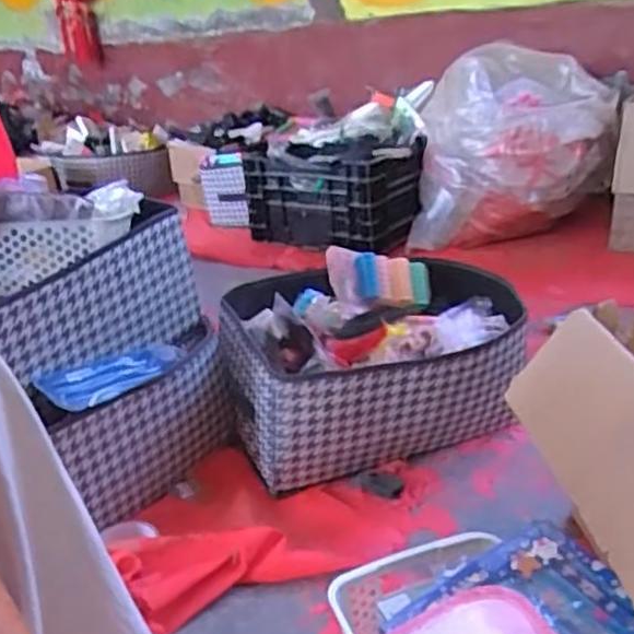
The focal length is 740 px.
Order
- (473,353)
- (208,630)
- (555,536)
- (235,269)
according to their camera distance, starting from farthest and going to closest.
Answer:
(235,269) → (473,353) → (208,630) → (555,536)

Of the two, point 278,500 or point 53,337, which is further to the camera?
point 278,500

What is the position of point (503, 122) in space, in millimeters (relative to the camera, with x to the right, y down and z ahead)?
(394, -410, 1685)

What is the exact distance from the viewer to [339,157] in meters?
1.818

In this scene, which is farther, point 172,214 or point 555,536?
point 172,214

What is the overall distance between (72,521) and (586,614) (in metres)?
0.425

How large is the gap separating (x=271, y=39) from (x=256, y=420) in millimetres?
1753

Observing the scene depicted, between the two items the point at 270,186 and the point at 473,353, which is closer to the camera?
the point at 473,353

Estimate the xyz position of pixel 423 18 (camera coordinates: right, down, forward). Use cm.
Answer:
(28.5, -81.9, 217.7)

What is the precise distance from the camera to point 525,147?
1.634 metres

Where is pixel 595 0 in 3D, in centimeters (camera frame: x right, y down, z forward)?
(68.0, -77.4, 198.8)

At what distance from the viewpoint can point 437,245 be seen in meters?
1.847

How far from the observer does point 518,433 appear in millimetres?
1093

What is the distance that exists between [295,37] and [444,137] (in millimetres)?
803

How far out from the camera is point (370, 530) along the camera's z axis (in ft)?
2.936

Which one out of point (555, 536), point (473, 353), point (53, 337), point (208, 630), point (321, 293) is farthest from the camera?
point (321, 293)

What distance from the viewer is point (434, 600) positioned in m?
0.649

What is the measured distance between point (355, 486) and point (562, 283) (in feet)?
2.974

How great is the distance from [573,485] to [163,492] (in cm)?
53.6

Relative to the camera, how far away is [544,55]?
73.59 inches

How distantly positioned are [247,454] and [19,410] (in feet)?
1.999

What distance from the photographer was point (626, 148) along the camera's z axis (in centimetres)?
178.1

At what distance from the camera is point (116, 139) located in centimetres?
260.3
